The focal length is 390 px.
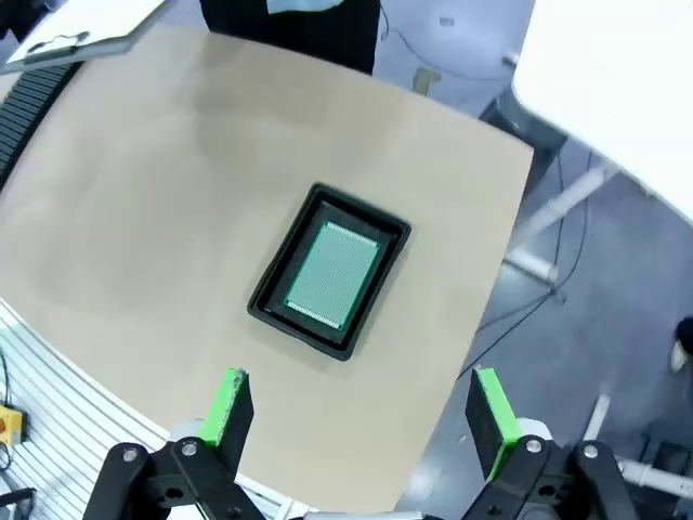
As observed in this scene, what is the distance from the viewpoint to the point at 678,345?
51.46 inches

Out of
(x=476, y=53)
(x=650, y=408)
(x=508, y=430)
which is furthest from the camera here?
(x=476, y=53)

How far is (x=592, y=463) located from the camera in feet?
0.250

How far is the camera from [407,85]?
162.4 centimetres

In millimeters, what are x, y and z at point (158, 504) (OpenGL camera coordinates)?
(-51, -64, -83)

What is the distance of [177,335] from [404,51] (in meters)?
1.711

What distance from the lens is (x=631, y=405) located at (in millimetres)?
1282

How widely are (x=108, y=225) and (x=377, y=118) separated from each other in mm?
439

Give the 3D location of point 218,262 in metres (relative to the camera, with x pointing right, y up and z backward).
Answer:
(-0.174, 0.006, -0.505)

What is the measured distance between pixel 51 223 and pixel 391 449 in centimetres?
63.0

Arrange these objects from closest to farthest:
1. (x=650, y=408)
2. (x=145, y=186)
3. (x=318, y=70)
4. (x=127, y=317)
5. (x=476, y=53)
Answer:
(x=127, y=317) < (x=145, y=186) < (x=318, y=70) < (x=650, y=408) < (x=476, y=53)

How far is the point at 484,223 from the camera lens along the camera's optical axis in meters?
0.521

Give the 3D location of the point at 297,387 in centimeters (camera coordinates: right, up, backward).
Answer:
(-6.4, -15.1, -47.2)

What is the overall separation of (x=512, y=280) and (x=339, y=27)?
1.101 m

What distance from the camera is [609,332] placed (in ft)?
4.451

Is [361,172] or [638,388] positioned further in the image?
[638,388]

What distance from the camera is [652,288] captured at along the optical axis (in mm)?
1400

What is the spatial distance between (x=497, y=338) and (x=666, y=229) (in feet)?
3.714

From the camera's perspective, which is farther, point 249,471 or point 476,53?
point 476,53

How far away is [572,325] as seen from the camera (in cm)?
136.0

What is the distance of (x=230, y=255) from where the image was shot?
507 mm

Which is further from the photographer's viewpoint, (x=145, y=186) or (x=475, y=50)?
(x=475, y=50)

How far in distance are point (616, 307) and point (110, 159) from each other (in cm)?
178.0
